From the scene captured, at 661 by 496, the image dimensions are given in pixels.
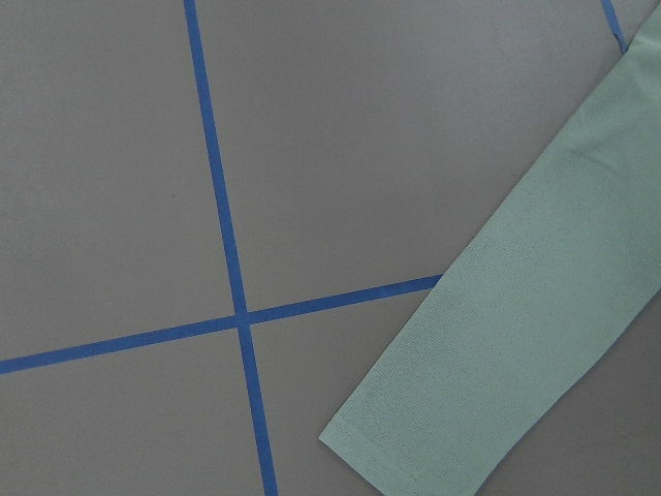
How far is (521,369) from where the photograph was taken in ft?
1.299

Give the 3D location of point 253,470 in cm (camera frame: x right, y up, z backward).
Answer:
(-5.9, -16.8, -36.8)

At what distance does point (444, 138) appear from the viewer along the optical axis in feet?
1.415

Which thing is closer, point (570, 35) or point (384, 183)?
point (384, 183)

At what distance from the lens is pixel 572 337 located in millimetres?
404

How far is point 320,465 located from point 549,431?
0.615ft

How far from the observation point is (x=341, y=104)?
1.413 ft

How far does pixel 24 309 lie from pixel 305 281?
22.3cm

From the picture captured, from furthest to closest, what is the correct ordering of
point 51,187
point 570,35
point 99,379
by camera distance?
point 570,35
point 51,187
point 99,379

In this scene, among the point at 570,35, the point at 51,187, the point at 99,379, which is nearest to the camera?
the point at 99,379

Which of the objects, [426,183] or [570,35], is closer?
[426,183]

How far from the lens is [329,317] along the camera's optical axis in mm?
394

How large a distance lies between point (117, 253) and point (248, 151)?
0.452ft

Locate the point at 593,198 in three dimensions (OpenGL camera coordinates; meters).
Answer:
(0.234, 0.046, -0.429)

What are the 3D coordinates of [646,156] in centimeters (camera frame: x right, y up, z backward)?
(29.0, 8.7, -44.1)

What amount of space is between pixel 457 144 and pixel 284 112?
0.514 feet

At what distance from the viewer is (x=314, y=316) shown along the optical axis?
0.393 m

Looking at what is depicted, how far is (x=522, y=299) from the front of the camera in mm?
407

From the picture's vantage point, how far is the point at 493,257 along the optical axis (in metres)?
0.412

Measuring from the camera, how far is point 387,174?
0.421 meters

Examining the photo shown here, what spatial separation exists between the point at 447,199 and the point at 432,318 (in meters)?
0.105

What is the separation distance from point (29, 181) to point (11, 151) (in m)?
0.032

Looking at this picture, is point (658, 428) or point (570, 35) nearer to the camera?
point (658, 428)
